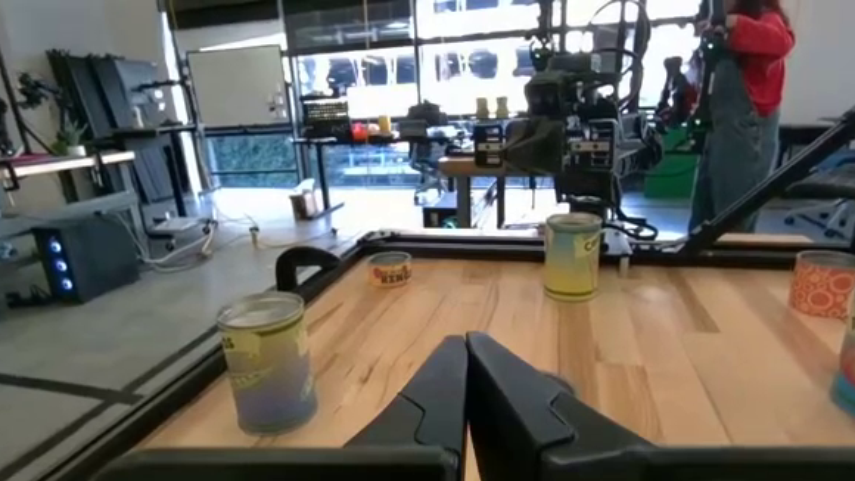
Query: Which way should I jog the tool to line it up with the can at (264, 340), left or right?
(a) left (b) right
Result: (a)
Query: Distance the end effector must still advance to draw even with the can at (264, 340)?
(a) 224 millimetres (b) 467 millimetres
Result: (a)
